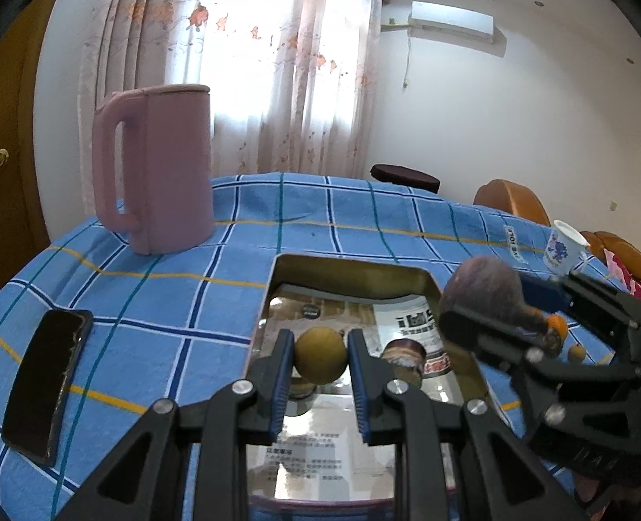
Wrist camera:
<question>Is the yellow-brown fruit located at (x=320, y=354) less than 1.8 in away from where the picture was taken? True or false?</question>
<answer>false</answer>
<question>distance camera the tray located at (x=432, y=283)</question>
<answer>22.7 cm</answer>
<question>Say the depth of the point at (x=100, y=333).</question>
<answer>16.8 cm</answer>
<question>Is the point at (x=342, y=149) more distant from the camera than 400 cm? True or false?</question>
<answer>false</answer>
